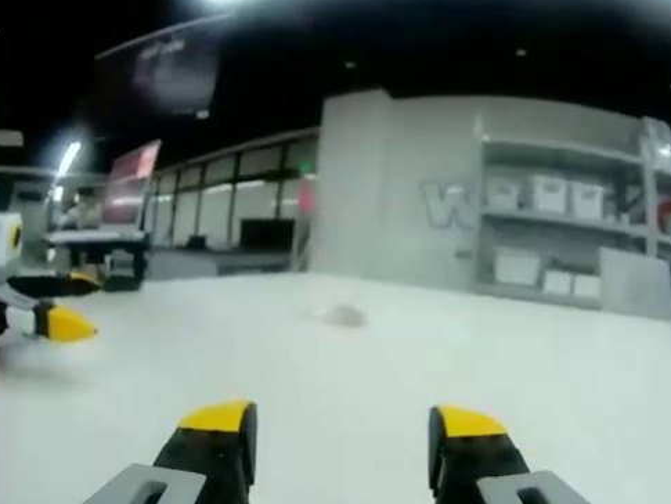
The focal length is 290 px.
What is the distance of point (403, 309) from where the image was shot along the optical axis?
667 mm

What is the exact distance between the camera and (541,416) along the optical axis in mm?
188

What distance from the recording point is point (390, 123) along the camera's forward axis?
2.978m

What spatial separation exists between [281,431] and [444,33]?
3.150m

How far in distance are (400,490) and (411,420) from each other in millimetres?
85

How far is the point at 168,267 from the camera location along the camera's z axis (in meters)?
2.456

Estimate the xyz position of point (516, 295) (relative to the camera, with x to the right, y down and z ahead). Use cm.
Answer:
(141.9, 32.0, 194.6)

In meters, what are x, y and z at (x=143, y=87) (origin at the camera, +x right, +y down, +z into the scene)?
(-0.548, -0.485, 0.604)

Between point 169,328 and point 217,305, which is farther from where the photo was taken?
point 217,305

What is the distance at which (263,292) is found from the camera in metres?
0.739

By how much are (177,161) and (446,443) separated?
232.69 inches

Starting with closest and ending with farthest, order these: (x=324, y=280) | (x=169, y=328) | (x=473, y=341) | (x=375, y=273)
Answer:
(x=169, y=328), (x=473, y=341), (x=324, y=280), (x=375, y=273)

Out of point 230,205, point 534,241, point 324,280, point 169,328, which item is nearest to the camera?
point 169,328

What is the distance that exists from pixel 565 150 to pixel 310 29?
2512 millimetres

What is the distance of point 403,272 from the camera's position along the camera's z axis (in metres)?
2.843

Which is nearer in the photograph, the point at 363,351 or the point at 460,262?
the point at 363,351

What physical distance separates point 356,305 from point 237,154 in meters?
4.454

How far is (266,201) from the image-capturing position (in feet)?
13.618

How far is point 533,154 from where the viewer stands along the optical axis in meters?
1.921

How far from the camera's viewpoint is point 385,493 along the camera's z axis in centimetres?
12.2

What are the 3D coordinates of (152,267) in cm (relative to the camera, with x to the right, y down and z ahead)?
(-185.4, 13.6, 254.1)

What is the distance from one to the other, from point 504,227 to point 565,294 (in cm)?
80.5

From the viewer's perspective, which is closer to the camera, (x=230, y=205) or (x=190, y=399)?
(x=190, y=399)
